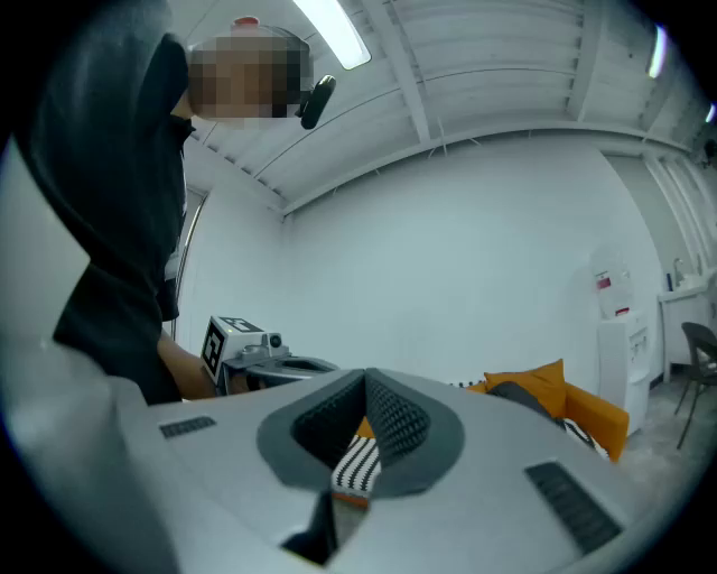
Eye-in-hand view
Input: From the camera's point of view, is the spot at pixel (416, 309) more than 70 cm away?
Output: yes
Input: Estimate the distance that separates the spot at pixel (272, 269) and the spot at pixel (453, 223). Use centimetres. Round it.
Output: 192 cm
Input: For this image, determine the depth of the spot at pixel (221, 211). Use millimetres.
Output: 1319 mm
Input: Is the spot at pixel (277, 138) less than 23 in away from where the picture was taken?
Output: no
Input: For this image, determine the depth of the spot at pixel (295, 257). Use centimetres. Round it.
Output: 197 cm
